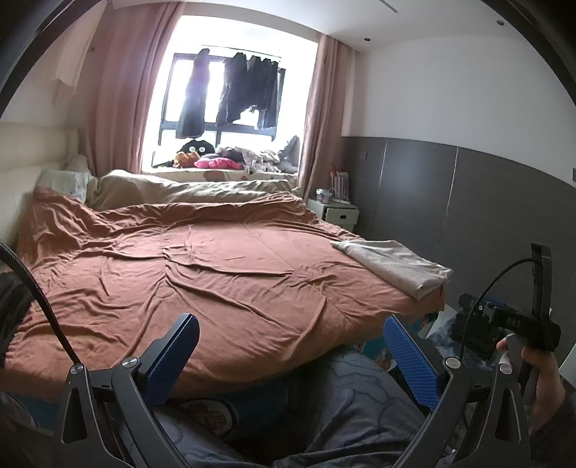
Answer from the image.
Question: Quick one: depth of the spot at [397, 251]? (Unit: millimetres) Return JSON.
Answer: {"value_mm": 862}

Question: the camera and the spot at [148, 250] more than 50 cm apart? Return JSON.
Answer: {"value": true}

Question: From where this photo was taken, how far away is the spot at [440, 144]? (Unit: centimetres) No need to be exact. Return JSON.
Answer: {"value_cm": 126}

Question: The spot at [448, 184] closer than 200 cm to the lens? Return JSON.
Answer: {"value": true}

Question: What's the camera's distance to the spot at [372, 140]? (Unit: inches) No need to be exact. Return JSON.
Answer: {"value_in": 72}

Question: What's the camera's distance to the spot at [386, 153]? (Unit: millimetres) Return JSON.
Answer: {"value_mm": 1729}

